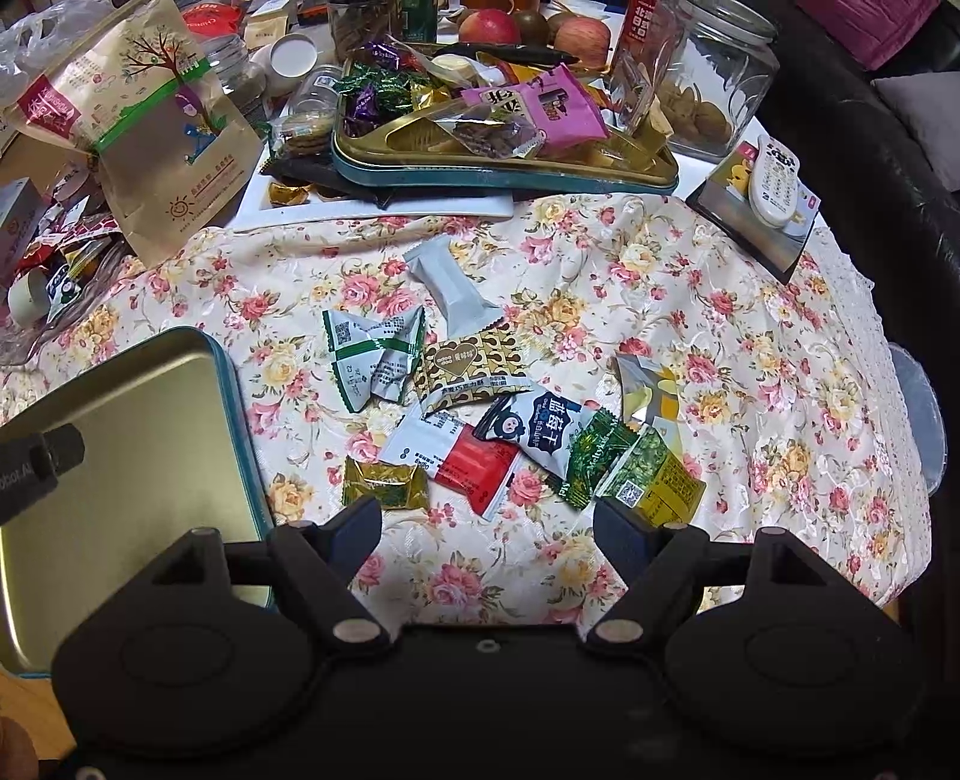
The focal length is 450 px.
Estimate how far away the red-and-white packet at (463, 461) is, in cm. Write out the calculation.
Physical span ≈ 7.4 cm
Edge pixels: (399, 425), (508, 486)
Span in the image = √((508 - 399)² + (486 - 425)²) = 125 px
Depth = focal length · physical span / span in the image = 450 · 7.4 / 125 = 26.6 cm
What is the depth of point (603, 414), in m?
0.26
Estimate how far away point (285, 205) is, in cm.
31.6
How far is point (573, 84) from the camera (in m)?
0.31
